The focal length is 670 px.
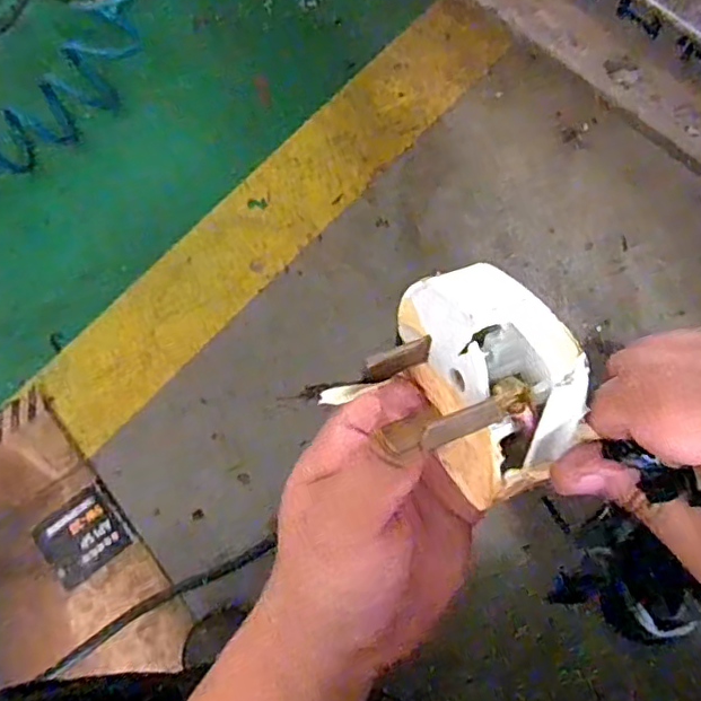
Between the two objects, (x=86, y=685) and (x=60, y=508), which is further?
(x=60, y=508)

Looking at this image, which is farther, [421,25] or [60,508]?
[421,25]

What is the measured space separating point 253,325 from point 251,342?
2.2cm

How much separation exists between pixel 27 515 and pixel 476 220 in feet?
2.141

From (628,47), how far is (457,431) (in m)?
0.390

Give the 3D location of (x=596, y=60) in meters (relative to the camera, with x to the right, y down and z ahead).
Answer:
(0.182, -0.215, 0.466)

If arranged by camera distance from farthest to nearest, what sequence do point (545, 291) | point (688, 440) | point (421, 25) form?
1. point (421, 25)
2. point (545, 291)
3. point (688, 440)

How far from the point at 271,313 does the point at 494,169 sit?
1.173 feet

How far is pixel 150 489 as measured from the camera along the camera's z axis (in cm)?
85.1

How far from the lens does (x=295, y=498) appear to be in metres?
0.263

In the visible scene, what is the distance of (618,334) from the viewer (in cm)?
82.6

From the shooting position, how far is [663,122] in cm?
44.7

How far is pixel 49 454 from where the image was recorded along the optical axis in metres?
0.855

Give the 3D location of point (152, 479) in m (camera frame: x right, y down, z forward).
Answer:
(-0.234, 0.152, 0.852)

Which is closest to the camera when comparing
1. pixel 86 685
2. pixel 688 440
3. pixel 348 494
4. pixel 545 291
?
pixel 688 440

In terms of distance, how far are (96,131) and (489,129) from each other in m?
0.544

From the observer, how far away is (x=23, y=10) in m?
0.960

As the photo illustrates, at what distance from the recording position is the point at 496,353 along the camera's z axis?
22.4 cm

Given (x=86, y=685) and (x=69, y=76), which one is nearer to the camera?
(x=86, y=685)

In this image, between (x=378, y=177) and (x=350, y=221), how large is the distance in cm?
7.5

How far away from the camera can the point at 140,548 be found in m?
0.834

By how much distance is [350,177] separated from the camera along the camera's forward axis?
89.7 centimetres

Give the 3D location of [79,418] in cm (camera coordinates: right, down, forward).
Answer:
(-32.7, 7.9, 86.7)
